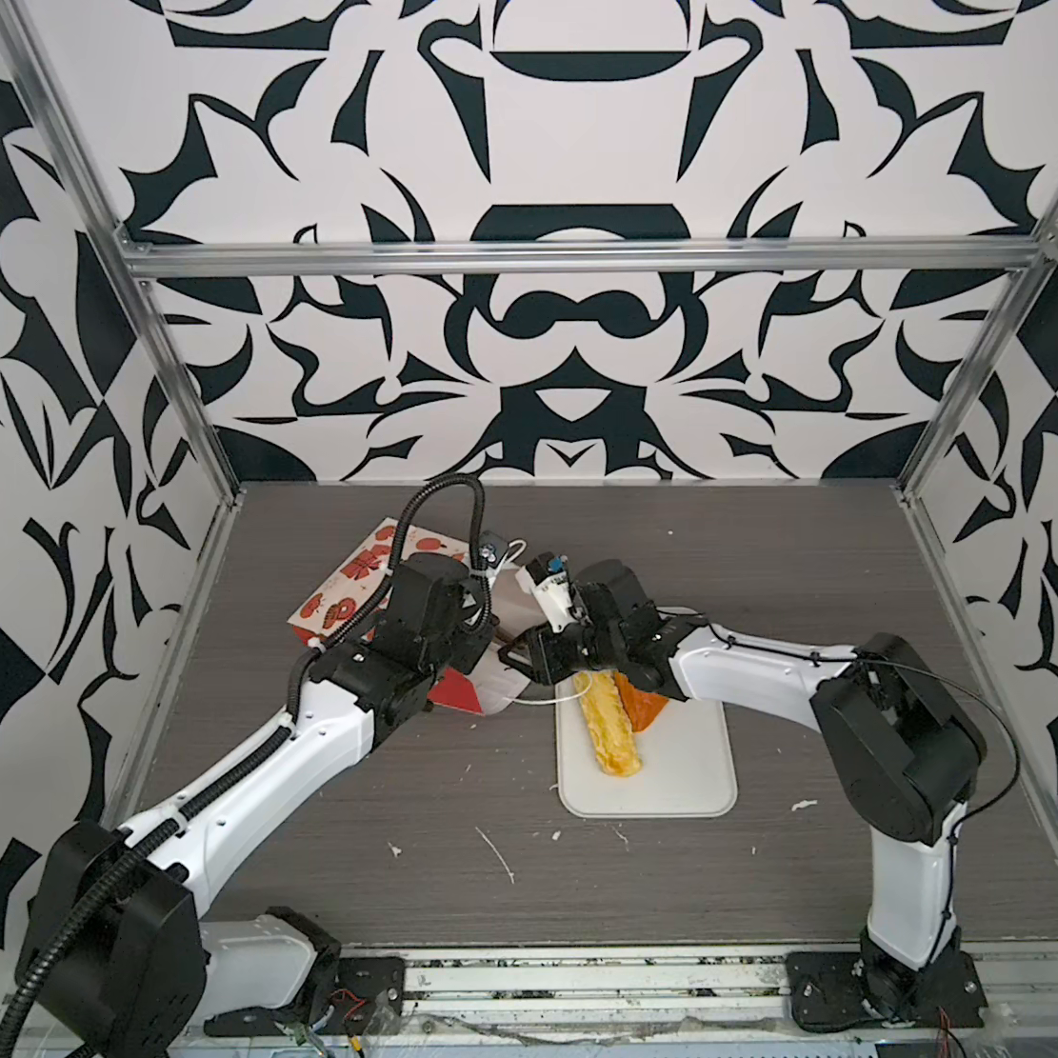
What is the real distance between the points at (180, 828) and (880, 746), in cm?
46.5
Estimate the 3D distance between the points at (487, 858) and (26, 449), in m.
0.693
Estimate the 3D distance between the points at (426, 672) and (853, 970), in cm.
56.2
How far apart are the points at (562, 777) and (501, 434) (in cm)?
57.1
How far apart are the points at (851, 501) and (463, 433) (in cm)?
67.1
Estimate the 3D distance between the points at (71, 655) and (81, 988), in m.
0.570
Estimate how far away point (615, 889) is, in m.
0.825
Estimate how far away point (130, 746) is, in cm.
98.6
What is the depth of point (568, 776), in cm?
90.4
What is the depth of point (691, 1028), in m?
0.735
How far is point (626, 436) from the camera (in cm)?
120.8
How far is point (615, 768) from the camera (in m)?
0.886
